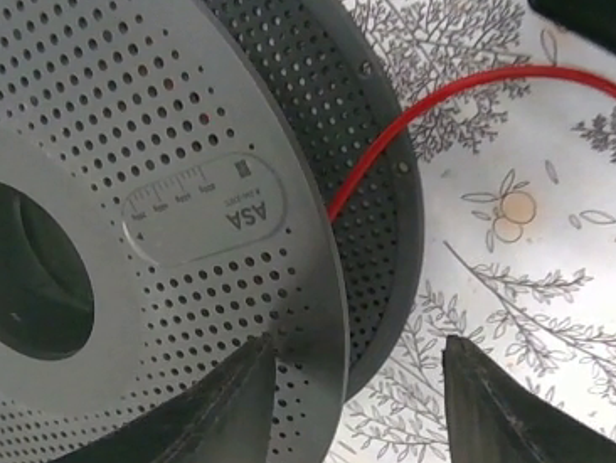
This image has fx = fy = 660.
Give me the difference in range between the surface at 17,233 and the surface at 266,253, the first being farther. Measure in cm. Reply in plain English. Answer: Behind the surface at 266,253, at a greater camera distance, sits the surface at 17,233, by 6.7 centimeters.
Find the distance between the surface at 145,324 and the camera. Measure in cm. Reply in plain English. Answer: In camera coordinates, the surface at 145,324 has a depth of 17.1 centimeters.
how far between the surface at 266,253 and the surface at 527,127
Measure in cm. Reply in plain English. Answer: The segment joining the surface at 266,253 and the surface at 527,127 has a length of 8.1 centimeters.
Please determine whether the surface at 228,436 is closer to the camera than the surface at 574,241. Return a boolean. Answer: True
